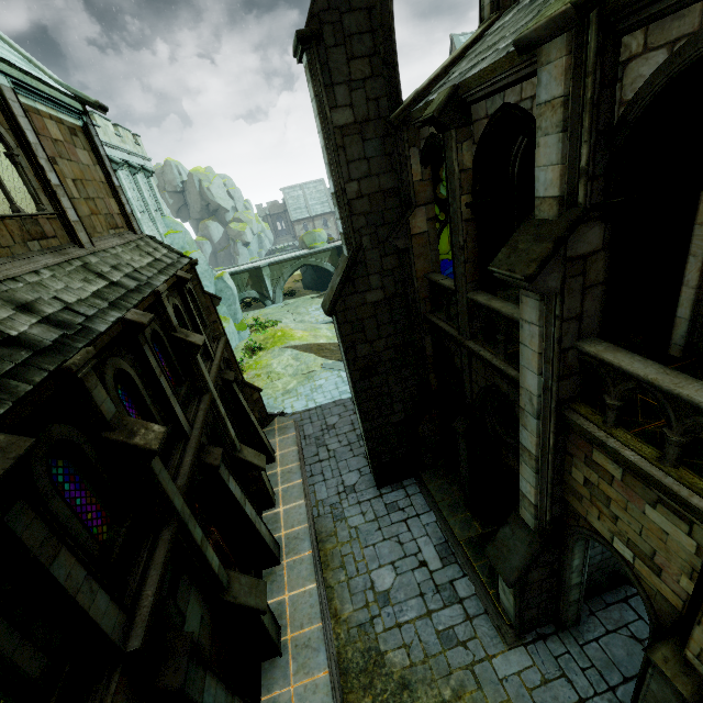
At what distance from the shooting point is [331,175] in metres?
9.35

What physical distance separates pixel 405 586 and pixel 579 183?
432 inches

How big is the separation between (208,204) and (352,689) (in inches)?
2758

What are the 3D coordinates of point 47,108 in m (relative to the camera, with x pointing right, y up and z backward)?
(-8.36, 6.70, -9.68)

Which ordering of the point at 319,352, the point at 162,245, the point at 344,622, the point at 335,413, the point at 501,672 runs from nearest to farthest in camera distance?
the point at 501,672, the point at 344,622, the point at 162,245, the point at 335,413, the point at 319,352

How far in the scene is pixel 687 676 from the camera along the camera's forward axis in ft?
15.7

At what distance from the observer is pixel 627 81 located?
403 cm

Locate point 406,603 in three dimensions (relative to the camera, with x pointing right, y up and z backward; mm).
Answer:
(1584, -7200, -10039)

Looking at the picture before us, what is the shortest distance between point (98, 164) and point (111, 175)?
1.46 feet

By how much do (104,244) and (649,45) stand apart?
1226cm

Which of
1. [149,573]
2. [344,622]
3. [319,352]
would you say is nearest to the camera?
[149,573]

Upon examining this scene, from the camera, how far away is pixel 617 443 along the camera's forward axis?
516cm

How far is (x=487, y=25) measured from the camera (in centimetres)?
845

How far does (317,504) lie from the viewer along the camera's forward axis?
45.4 feet

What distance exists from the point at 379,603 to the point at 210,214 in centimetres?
6907

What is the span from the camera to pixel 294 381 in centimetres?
2330

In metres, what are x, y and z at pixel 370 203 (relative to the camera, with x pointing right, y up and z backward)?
(0.53, 4.07, -9.68)

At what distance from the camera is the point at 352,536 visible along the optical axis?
1229cm

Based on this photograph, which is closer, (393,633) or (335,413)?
(393,633)

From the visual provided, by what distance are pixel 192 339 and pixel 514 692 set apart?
12.0 m

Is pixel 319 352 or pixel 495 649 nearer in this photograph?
pixel 495 649

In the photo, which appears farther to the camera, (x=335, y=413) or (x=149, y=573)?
(x=335, y=413)

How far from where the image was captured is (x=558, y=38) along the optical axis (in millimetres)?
4090
